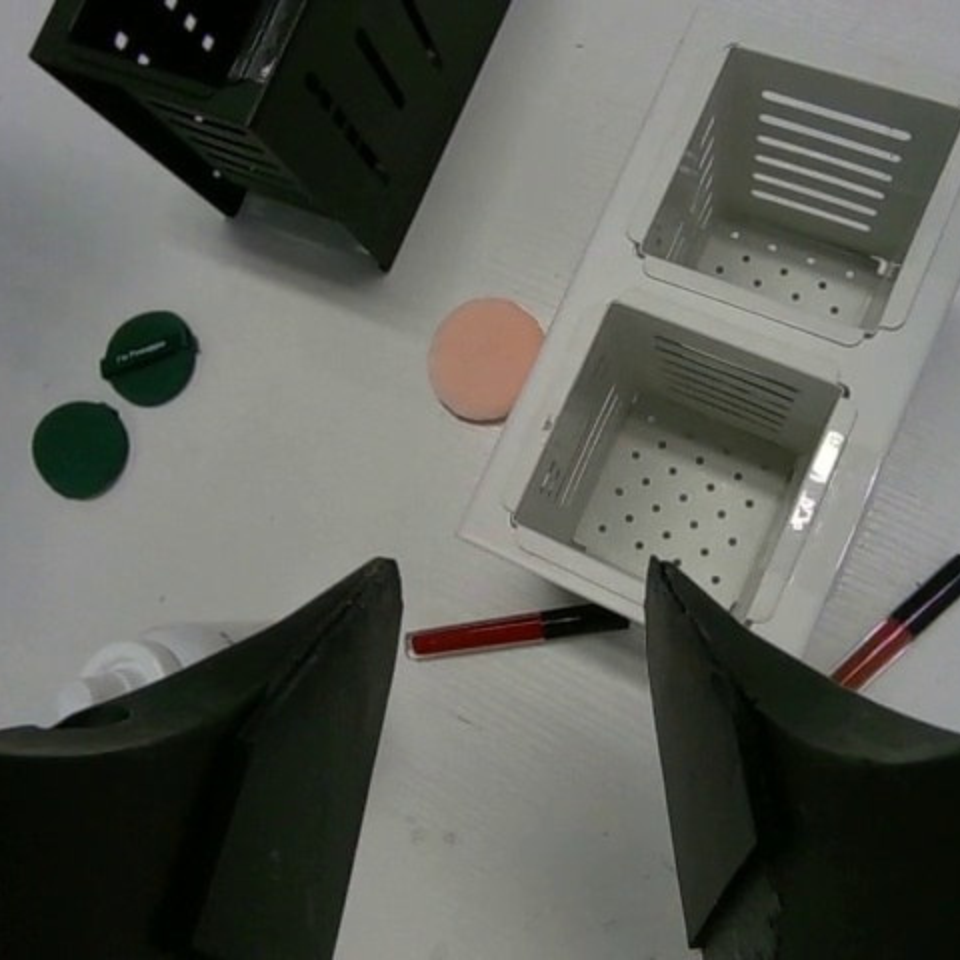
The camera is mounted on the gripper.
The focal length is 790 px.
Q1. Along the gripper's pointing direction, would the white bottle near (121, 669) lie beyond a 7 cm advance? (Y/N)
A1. N

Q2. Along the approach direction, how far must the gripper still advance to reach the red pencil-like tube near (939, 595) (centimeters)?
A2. 8.9

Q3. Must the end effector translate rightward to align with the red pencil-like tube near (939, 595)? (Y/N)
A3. Y

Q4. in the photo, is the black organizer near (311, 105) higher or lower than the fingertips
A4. higher

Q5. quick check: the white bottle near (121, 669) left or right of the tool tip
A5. left

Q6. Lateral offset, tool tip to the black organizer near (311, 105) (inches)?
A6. 3.5 to the left

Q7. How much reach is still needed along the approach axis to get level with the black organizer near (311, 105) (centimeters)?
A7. 22.5

